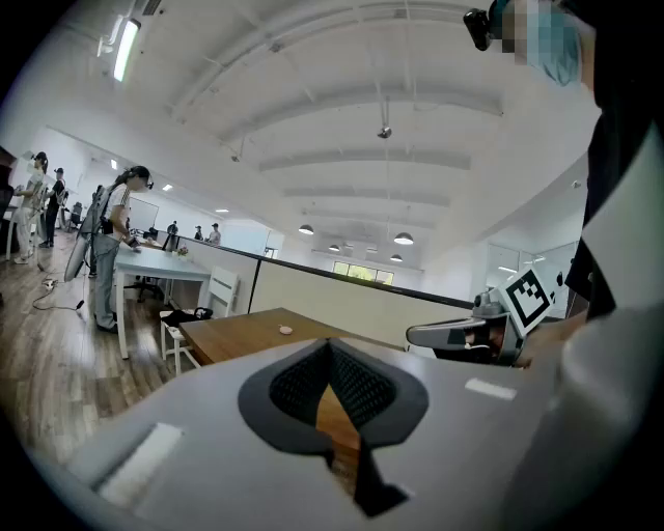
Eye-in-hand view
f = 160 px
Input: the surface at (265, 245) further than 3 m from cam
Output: Yep
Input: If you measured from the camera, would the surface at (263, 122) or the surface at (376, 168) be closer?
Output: The surface at (263, 122)
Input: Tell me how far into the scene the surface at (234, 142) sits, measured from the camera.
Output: 2.92 m
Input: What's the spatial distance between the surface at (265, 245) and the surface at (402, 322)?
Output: 5.98 m
